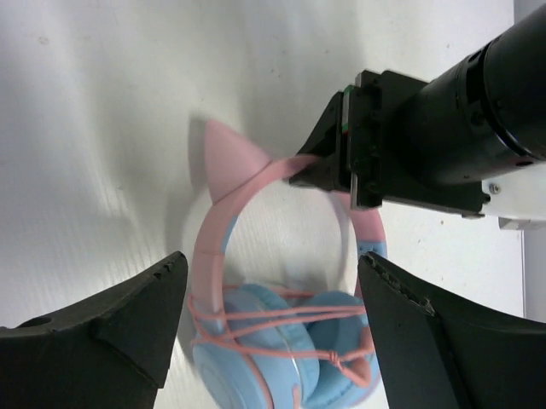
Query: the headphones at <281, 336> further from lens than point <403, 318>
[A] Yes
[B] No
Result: A
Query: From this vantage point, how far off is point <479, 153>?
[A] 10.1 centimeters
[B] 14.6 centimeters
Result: B
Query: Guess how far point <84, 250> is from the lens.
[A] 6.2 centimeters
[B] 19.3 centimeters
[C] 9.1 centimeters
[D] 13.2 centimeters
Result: B
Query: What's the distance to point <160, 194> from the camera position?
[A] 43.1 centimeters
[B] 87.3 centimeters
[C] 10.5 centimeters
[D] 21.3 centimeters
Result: D
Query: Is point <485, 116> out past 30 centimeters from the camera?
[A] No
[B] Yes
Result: A
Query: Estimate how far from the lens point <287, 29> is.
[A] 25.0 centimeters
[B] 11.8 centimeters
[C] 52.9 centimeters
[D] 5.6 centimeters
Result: A
